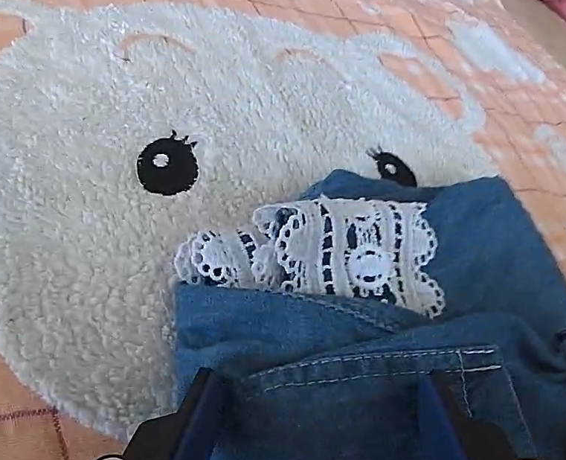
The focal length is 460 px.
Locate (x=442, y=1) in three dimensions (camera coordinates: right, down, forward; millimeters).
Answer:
(167, -252, 432)

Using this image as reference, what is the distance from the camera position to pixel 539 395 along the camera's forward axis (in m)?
0.123

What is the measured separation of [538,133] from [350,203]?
0.913 feet

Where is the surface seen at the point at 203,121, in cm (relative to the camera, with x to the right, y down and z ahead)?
(-3.6, -4.8, 19.8)

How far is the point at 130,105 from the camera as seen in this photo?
0.617ft

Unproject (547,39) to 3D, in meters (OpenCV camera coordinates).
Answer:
(0.420, -0.323, 0.608)

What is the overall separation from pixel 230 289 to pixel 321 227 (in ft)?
0.114

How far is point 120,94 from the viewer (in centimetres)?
19.0

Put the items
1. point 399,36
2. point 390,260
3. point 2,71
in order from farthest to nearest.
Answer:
1. point 399,36
2. point 2,71
3. point 390,260

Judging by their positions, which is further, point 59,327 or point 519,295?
point 519,295

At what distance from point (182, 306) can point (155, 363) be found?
2.0cm

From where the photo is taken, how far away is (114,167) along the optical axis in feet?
0.547

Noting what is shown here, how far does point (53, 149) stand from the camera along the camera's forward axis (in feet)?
0.523

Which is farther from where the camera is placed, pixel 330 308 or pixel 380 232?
pixel 380 232

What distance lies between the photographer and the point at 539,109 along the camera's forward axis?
0.372 meters

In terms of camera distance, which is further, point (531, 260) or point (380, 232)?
point (531, 260)

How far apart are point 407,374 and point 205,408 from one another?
0.053m

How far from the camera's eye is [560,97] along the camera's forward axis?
423 mm

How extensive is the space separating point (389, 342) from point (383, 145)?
14.3 cm

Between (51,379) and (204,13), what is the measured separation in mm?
220

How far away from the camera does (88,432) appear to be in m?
0.109

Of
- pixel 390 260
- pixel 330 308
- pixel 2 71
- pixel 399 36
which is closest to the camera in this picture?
pixel 330 308

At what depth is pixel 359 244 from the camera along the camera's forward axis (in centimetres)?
14.5
